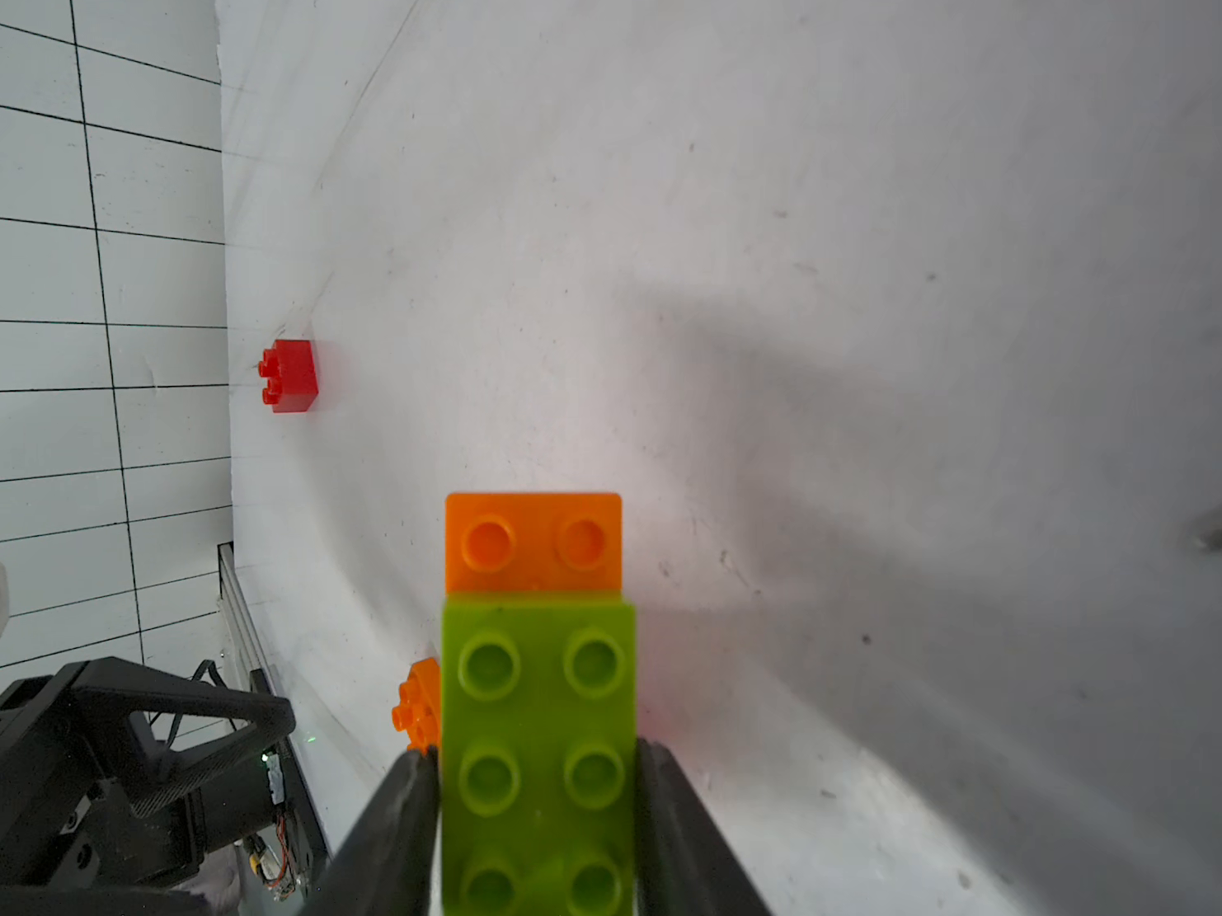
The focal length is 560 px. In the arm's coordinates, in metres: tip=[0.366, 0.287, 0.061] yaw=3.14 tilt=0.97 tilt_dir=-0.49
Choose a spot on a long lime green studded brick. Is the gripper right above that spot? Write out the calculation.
Long lime green studded brick: at (540, 782)
Going straight down, the gripper lands at: (536, 778)
Gap right in the picture ≈ 0.008 m
Gap up in the picture ≈ 0.005 m
Picture right, in the arm's axes = (cos(yaw), sin(yaw)) = (cos(3.14), sin(3.14)) = (-1.000, 0.002)
Picture up, in the arm's axes = (-sin(yaw), cos(yaw)) = (-0.002, -1.000)
Move = gap right × picture right + gap up × picture up = 0.008 × (-1.000, 0.002) + 0.005 × (-0.002, -1.000) = (-0.008, -0.005) m
Goal = tip + move = (0.366, 0.287) + (-0.008, -0.005) = (0.358, 0.282) m
Distance to move = √((-0.008)² + (-0.005)²) = 0.009 m
Lined up (within 0.02 m)? 0.009 < 0.02, so yes
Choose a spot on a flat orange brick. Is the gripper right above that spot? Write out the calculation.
Flat orange brick: at (530, 541)
Going straight down, the gripper lands at: (536, 778)
Gap right in the picture ≈ -0.001 m
Gap up in the picture ≈ 0.038 m
Picture right, in the arm's axes = (cos(yaw), sin(yaw)) = (cos(3.14), sin(3.14)) = (-1.000, 0.002)
Picture up, in the arm's axes = (-sin(yaw), cos(yaw)) = (-0.002, -1.000)
Move = gap right × picture right + gap up × picture up = -0.001 × (-1.000, 0.002) + 0.038 × (-0.002, -1.000) = (0.001, -0.038) m
Goal = tip + move = (0.366, 0.287) + (0.001, -0.038) = (0.367, 0.249) m
Distance to move = √(0.001² + (-0.038)²) = 0.038 m
Lined up (within 0.02 m)? 0.038 ≥ 0.02, so no
